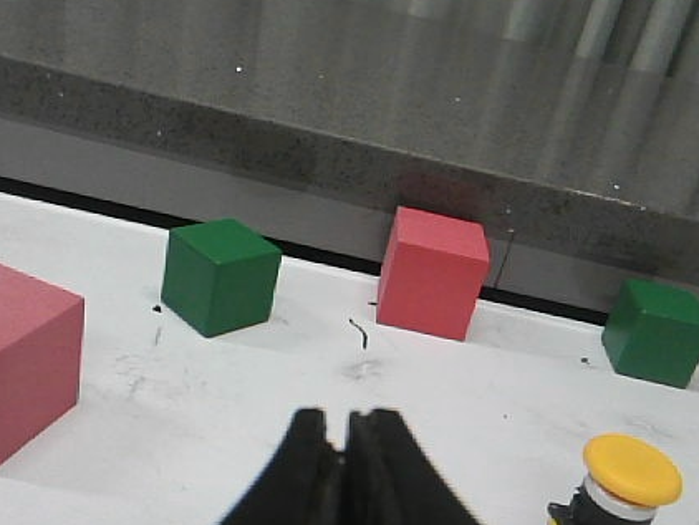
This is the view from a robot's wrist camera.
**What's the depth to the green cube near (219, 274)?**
Roughly 446 mm.

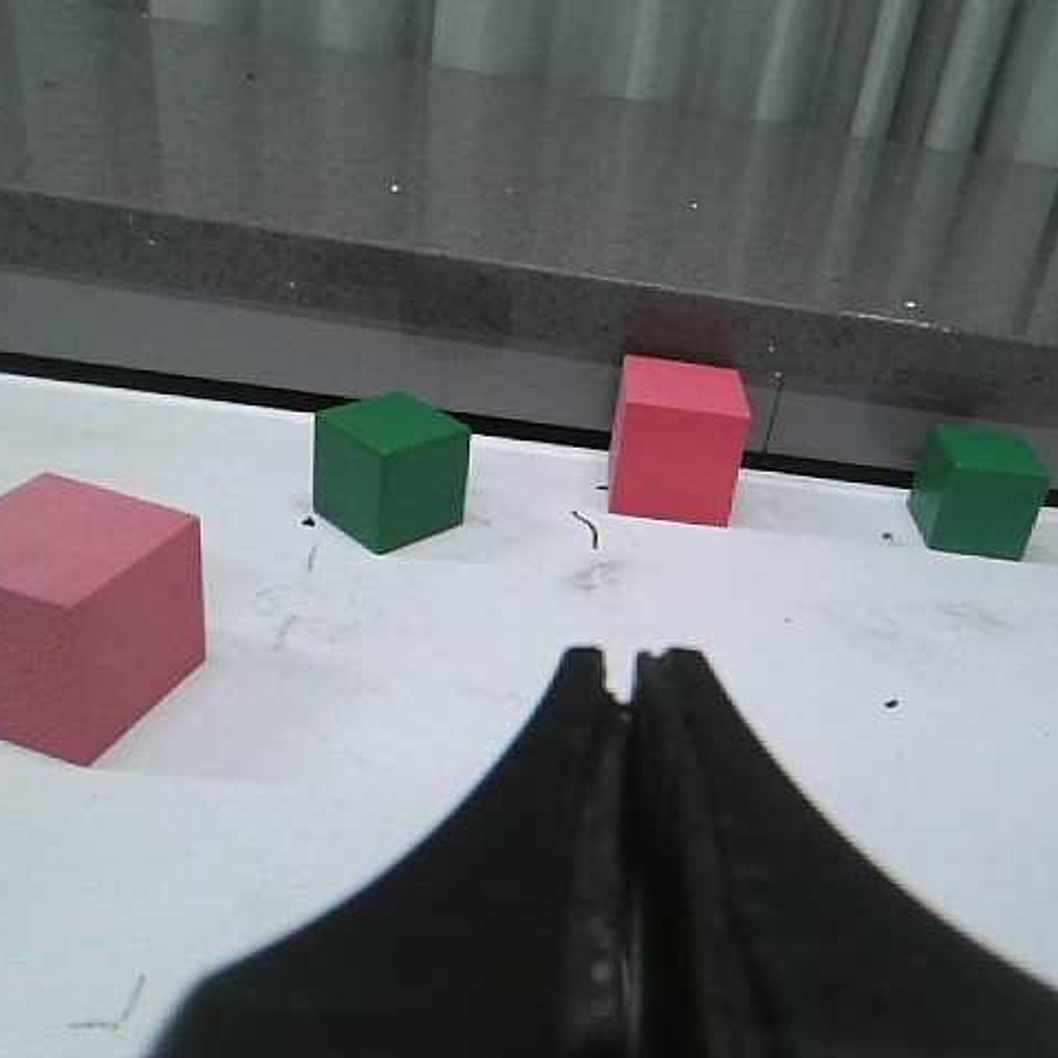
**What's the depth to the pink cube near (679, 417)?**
Roughly 498 mm.

